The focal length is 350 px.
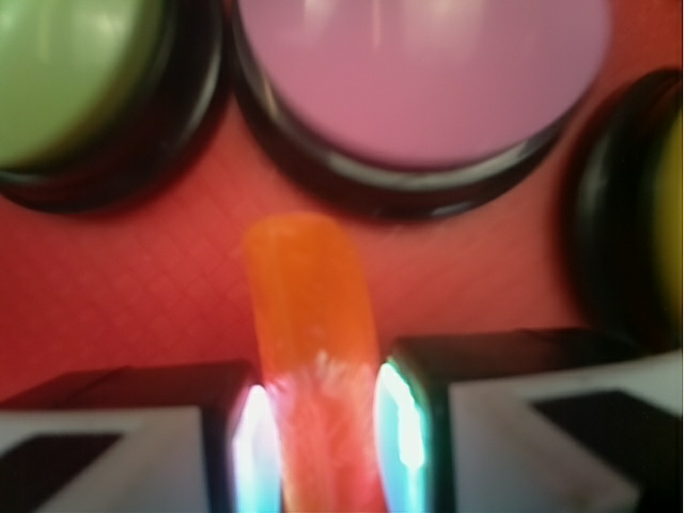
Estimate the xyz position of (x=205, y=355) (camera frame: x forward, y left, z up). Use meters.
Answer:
(0.109, 0.037, -0.029)

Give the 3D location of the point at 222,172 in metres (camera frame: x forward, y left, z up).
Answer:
(0.106, 0.031, 0.027)

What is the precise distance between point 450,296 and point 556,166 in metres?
0.051

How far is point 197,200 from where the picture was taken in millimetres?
107

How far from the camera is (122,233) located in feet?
0.356

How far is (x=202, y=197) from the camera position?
4.22 inches

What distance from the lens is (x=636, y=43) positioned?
3.95 inches

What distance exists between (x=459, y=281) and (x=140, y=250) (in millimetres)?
99

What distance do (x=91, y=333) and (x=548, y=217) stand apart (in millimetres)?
150

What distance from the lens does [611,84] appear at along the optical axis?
0.333 feet

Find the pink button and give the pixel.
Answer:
[421,74]

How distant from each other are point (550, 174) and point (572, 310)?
4.2 centimetres

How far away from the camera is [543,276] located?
10.6 cm

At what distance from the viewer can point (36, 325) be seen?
110 millimetres

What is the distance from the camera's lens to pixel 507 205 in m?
0.105
